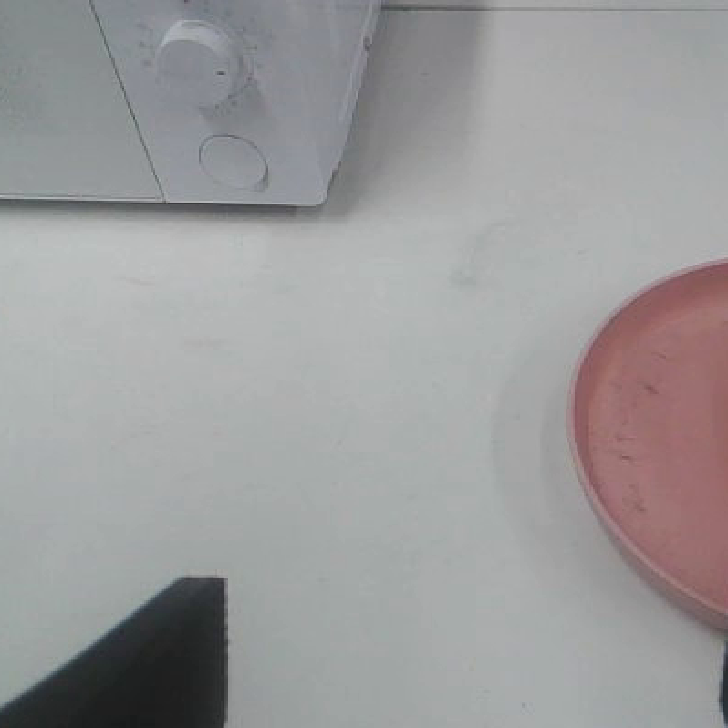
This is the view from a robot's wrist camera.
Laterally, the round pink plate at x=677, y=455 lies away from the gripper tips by 3.8 inches right.
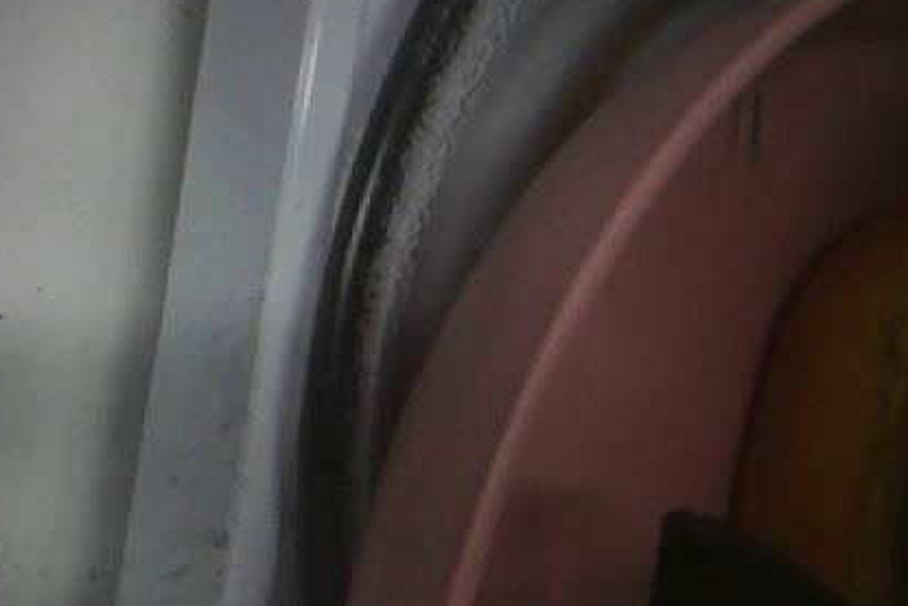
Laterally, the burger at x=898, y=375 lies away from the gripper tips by 3.6 inches right.
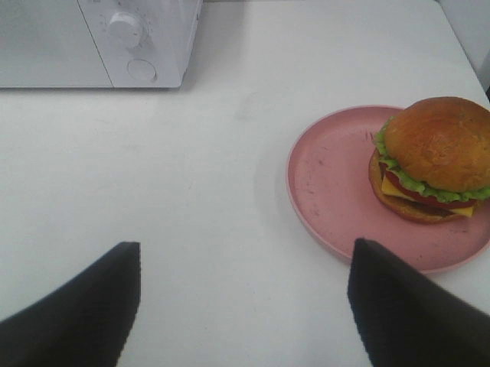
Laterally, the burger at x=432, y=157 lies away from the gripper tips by 6.5 inches right.
